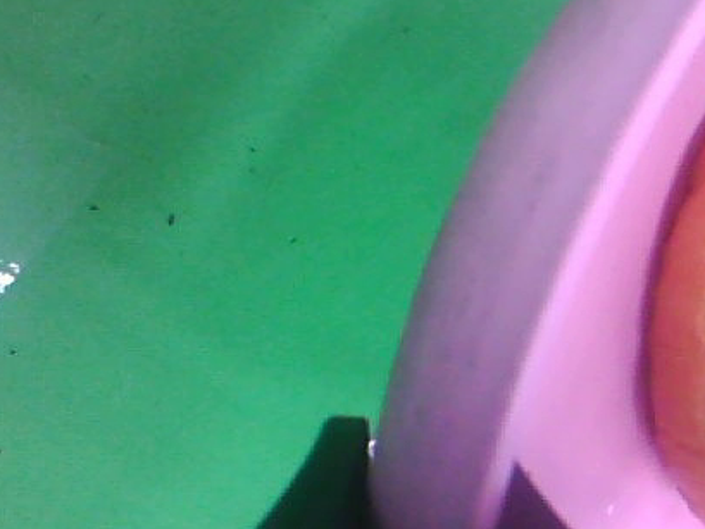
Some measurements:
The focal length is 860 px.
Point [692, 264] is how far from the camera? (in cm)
13.0 centimeters
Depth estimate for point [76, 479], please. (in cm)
25.8 centimeters
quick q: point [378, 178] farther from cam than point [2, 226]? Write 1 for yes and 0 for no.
1
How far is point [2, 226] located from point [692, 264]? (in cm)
17.4 centimeters
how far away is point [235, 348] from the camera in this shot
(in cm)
27.4 centimeters
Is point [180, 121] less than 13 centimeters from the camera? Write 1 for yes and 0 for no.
0
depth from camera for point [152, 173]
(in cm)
24.7 centimeters
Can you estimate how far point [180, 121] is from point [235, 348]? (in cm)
7.3 centimeters
